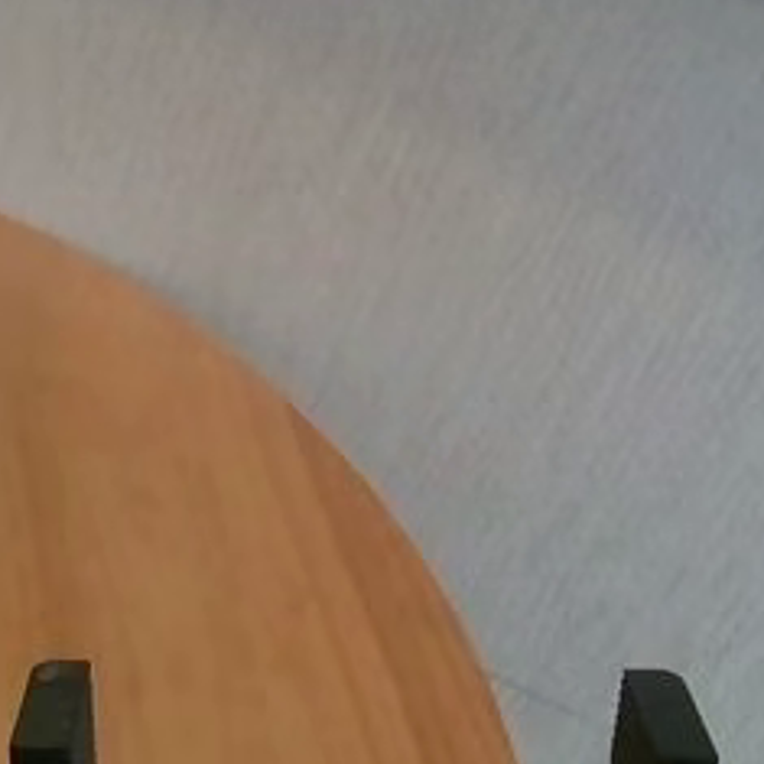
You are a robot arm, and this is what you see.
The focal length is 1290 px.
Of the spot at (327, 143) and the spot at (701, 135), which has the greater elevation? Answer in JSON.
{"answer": "spot at (701, 135)"}
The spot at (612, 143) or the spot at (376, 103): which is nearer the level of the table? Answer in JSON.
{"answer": "spot at (376, 103)"}
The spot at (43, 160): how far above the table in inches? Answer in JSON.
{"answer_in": 1.2}
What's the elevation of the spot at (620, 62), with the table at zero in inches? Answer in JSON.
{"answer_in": 6.6}
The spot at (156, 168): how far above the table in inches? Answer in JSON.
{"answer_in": 2.0}
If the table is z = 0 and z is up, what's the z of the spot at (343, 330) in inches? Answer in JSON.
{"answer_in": 0.6}
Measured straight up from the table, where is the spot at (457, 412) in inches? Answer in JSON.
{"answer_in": 0.0}
